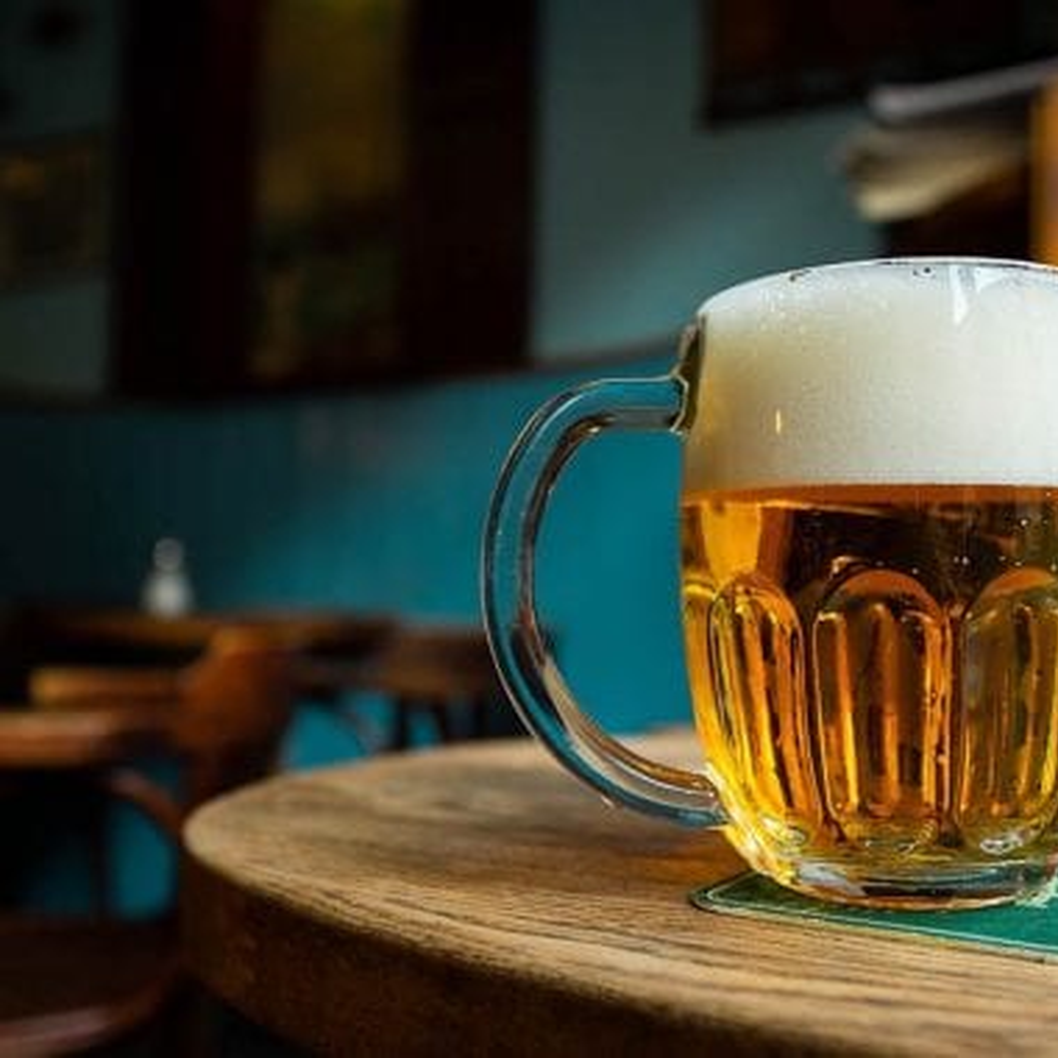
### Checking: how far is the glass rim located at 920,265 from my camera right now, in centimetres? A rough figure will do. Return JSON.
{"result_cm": 44}

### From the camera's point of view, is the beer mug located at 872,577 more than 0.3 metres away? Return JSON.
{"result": true}

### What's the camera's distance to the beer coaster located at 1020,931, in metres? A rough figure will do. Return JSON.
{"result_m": 0.41}

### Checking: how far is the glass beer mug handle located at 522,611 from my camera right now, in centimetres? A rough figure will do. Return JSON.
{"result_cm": 46}

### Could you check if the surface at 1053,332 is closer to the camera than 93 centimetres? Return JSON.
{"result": true}

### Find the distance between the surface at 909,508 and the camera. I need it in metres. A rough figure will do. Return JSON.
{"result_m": 0.43}

